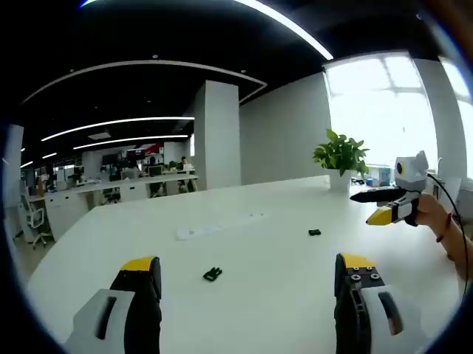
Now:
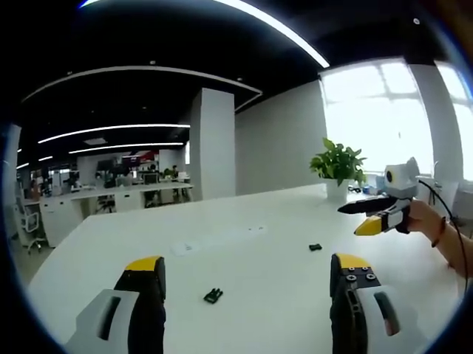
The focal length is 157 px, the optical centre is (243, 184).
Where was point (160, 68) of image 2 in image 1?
[163, 62]
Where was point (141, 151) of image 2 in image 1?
[146, 144]
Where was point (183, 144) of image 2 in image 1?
[188, 136]
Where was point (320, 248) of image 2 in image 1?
[319, 233]
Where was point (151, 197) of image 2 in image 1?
[157, 189]
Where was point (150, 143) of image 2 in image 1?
[155, 136]
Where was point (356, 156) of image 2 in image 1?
[359, 147]
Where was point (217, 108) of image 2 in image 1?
[221, 100]
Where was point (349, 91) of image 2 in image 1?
[354, 83]
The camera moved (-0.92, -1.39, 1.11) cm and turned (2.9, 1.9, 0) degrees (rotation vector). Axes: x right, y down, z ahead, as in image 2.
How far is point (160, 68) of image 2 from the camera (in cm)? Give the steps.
Same point in image 1: (163, 62)
Lens distortion: too large to triangulate
Estimated depth ≈ 165.4 cm
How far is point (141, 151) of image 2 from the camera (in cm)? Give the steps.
Same point in image 1: (146, 144)
Lens distortion: too large to triangulate
Estimated depth ≈ 422.2 cm
